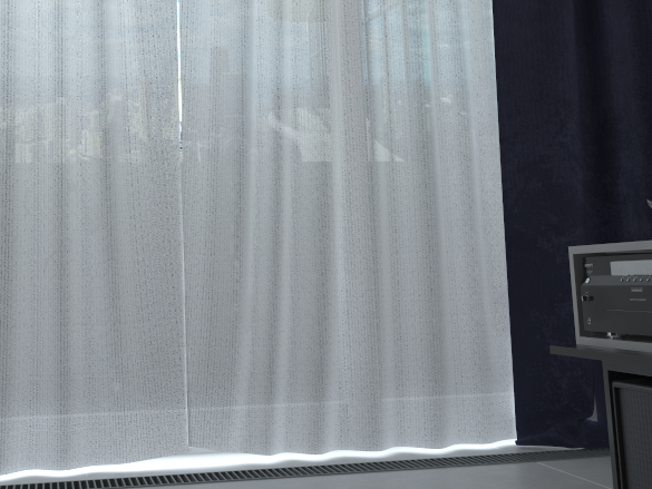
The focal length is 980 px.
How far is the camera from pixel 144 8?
2536mm

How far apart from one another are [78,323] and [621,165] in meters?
1.57

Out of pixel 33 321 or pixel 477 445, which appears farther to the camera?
pixel 477 445

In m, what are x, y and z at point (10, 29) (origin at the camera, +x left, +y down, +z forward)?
(0.80, -0.54, 2.40)

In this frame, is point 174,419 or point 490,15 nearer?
point 174,419

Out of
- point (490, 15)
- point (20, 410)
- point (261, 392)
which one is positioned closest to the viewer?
point (20, 410)

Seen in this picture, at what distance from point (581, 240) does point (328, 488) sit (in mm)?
1043

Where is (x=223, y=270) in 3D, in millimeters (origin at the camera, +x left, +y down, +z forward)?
(266, 66, 2569)

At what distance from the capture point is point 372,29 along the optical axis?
272cm

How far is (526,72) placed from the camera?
9.29 ft

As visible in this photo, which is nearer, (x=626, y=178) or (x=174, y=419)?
(x=174, y=419)

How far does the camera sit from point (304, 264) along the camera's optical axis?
2651mm

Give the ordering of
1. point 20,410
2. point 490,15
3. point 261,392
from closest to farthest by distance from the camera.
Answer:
point 20,410 < point 261,392 < point 490,15

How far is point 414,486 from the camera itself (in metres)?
2.28

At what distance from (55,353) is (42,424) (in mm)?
176

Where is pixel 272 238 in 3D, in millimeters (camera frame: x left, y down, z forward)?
(141, -15, 2603)

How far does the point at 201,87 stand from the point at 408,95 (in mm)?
577

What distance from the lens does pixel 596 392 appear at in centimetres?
289

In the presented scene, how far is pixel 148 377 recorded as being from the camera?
2.52 metres

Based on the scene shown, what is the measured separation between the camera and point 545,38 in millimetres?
2835

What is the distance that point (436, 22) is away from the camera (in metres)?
2.81

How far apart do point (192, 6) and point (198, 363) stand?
94 centimetres

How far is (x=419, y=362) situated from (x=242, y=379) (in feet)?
1.57
